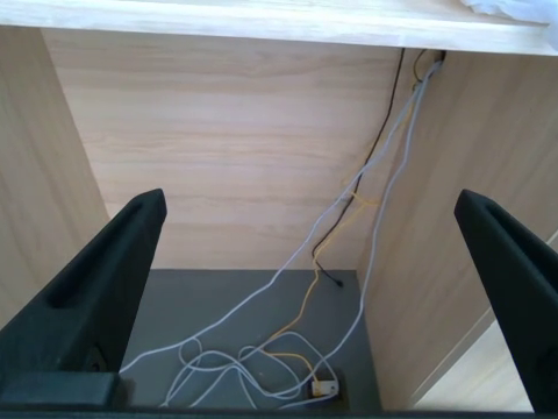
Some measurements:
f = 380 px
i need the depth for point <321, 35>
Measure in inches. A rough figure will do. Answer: 11 inches
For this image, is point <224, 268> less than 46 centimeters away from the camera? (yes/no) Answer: no
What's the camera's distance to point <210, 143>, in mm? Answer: 824 millimeters
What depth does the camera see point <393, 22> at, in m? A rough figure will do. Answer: 0.26 meters
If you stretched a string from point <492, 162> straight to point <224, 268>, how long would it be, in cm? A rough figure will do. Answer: 79 centimeters
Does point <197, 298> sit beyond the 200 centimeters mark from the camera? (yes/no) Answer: no
